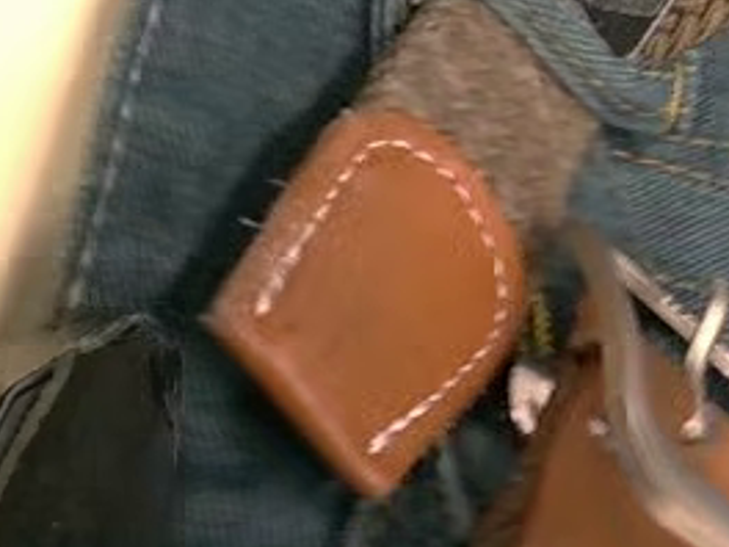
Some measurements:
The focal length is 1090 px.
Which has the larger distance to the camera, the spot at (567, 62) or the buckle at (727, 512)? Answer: the spot at (567, 62)
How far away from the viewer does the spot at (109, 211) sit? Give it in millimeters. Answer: 105 mm
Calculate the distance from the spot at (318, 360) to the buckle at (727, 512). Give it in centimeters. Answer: 3.8 cm
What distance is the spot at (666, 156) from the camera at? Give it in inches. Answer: 5.4 in
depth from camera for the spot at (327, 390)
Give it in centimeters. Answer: 9.5 cm
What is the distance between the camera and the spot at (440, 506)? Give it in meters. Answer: 0.106 m
